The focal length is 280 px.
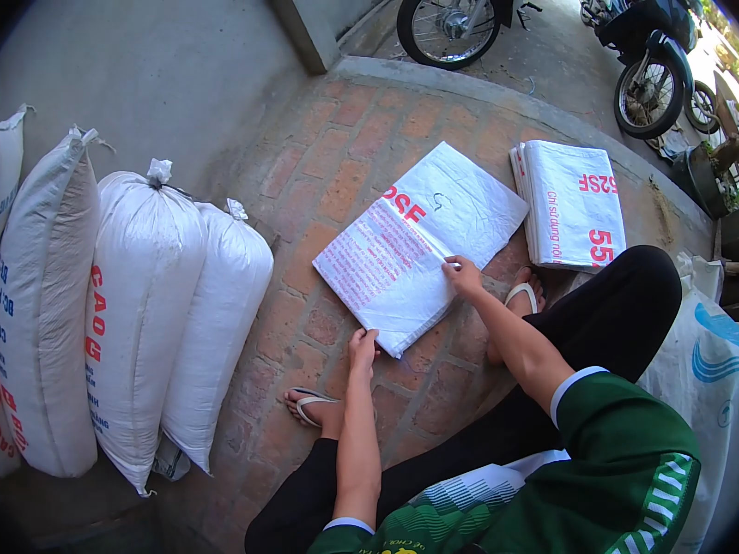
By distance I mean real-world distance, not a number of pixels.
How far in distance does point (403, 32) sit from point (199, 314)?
1.259m

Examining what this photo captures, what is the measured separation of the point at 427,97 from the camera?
0.806m

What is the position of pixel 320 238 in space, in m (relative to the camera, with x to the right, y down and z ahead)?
(-0.140, -0.110, 0.796)

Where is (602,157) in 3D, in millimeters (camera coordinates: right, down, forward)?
(628, -323, 521)

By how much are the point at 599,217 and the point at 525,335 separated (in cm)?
43.1

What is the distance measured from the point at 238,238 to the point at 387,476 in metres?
0.642

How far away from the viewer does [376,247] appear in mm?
723

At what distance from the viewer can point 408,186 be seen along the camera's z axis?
2.475ft

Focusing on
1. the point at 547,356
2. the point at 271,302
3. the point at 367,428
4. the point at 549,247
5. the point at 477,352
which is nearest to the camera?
the point at 547,356

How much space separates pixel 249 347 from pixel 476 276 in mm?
669

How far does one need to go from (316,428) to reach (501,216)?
762mm

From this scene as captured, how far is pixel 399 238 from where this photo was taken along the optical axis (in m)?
0.719

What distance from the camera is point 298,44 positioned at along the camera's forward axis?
0.763 meters

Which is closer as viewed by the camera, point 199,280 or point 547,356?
point 547,356

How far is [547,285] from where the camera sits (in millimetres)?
628

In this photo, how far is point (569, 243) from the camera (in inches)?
21.20

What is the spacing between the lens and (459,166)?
2.432 ft

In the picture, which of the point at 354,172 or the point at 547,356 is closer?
the point at 547,356

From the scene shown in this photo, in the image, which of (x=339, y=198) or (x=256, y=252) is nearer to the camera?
(x=256, y=252)

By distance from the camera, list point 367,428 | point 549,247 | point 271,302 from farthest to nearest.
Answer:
point 271,302 > point 549,247 > point 367,428

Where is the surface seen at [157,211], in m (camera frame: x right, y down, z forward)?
(-0.353, -0.107, 0.367)

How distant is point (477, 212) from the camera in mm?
705

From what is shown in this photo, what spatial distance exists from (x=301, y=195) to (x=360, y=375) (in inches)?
22.32
